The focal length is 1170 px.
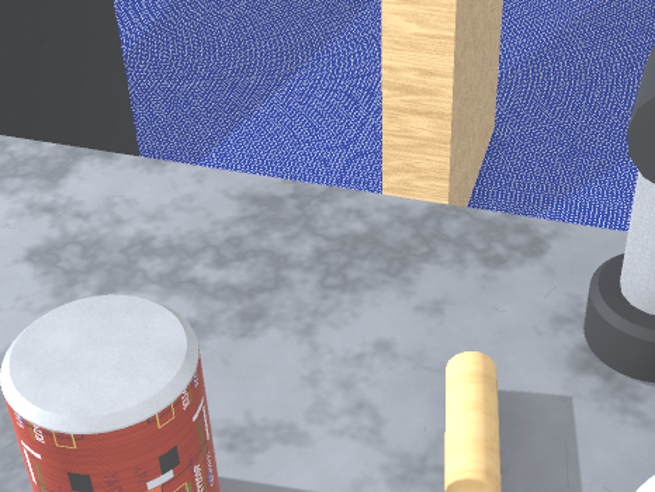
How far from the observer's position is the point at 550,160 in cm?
232.6

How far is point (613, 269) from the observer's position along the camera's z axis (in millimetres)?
591

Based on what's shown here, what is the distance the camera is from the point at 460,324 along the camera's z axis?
0.61 meters

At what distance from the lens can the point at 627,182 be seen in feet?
7.42

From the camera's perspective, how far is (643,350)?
0.56 m

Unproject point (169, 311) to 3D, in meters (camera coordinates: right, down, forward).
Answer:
(-0.062, 0.026, 0.466)

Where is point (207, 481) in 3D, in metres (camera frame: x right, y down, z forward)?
(-0.049, 0.096, 0.479)

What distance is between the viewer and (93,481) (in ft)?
1.44

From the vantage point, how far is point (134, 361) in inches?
17.48

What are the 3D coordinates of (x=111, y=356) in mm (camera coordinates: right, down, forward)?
(-81, 42, 447)

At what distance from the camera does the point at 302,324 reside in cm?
61.9

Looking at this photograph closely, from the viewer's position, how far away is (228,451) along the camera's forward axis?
0.55 metres
